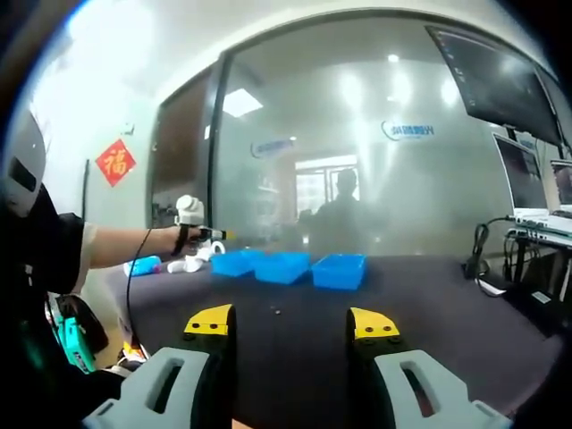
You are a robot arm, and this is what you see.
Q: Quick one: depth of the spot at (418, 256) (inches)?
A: That's 24.3 inches.
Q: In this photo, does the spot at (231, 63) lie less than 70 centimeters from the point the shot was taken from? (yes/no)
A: no
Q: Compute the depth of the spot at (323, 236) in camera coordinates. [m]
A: The camera is 0.803 meters from the spot at (323, 236).
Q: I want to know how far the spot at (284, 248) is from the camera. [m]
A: Approximately 0.878 meters.
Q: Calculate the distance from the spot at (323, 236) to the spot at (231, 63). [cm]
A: Estimated: 141.2 centimeters.
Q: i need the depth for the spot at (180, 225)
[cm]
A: About 40.4 centimeters from the camera.
